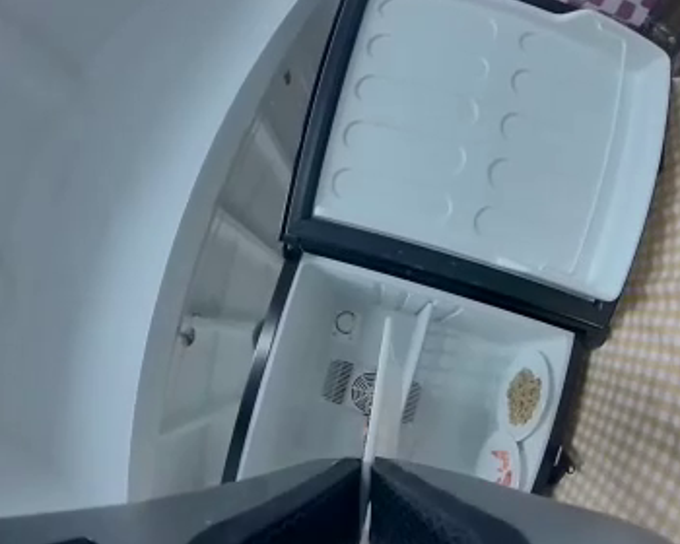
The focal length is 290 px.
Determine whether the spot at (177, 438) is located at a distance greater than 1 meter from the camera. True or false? true
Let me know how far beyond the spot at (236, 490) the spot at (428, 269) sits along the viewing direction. about 0.275 meters
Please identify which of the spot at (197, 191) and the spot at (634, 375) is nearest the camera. the spot at (634, 375)
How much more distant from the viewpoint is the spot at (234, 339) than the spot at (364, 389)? about 3.047 meters
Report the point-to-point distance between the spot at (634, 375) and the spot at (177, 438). about 3.653 meters
